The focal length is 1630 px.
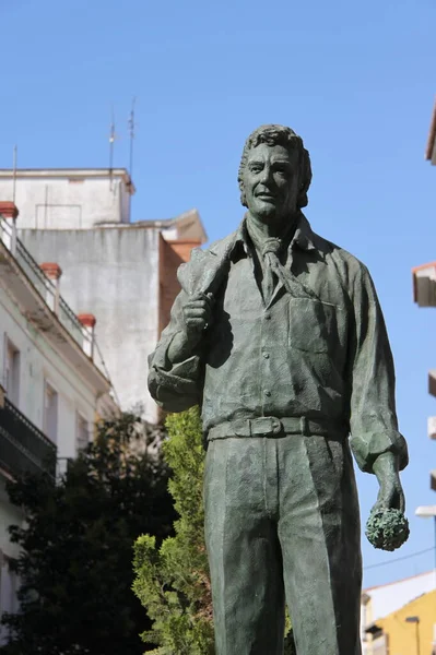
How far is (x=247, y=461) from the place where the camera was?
6.38 m

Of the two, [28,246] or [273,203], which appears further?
[28,246]

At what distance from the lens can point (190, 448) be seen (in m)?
18.8

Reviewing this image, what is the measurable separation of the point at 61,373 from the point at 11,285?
4.90 metres

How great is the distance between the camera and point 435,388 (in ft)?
123

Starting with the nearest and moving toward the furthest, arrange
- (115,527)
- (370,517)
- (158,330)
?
(370,517), (115,527), (158,330)

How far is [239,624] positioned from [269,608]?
0.45ft

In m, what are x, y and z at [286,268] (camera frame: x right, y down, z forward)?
(0.28, -0.24, 6.64)

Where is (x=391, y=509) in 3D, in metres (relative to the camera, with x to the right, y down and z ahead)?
(0.65, 0.68, 6.09)

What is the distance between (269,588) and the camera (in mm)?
6375

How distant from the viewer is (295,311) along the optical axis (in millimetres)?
6531

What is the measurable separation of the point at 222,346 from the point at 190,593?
11962mm

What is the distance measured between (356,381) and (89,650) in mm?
18324

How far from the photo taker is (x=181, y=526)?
1858cm

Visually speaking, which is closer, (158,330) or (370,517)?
(370,517)

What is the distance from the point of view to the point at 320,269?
6680mm

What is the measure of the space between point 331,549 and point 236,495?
428 millimetres

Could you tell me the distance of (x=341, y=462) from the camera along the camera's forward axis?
6.40m

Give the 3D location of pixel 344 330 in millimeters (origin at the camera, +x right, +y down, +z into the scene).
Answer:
(514, 11, 6602)

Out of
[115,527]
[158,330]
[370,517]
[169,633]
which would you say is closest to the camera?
[370,517]

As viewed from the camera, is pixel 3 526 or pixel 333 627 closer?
pixel 333 627

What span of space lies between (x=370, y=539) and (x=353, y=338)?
0.94m

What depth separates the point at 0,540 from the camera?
2675 centimetres
